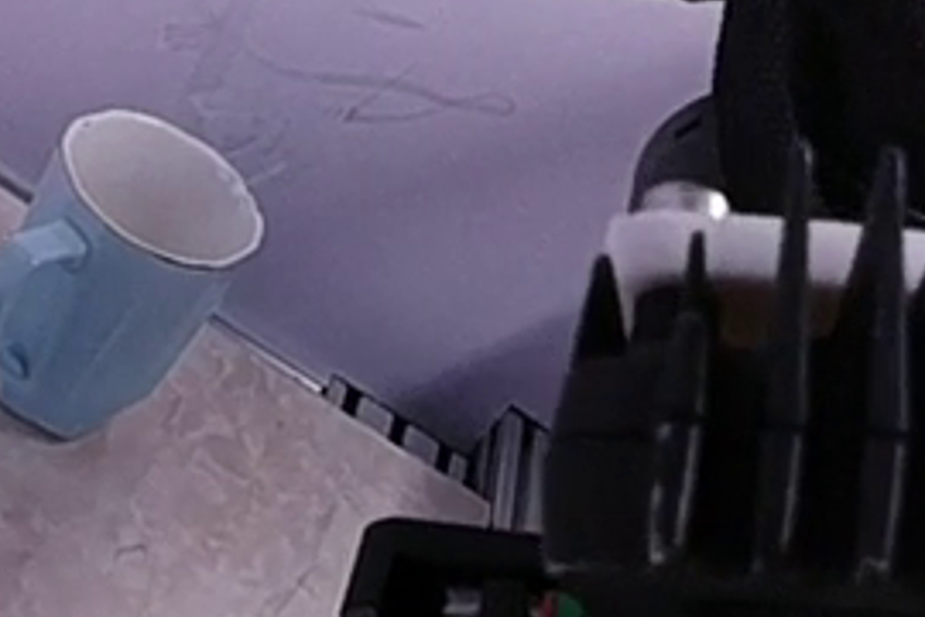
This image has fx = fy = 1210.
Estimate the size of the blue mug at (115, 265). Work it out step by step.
Real size ≈ 12.6 cm
Edges: (24, 416), (193, 138)
Size in the image = √((193 − 24)² + (416 − 138)²) = 325 px
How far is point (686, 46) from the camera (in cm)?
56.9
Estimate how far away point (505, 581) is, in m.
0.14
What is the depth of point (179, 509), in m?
0.48
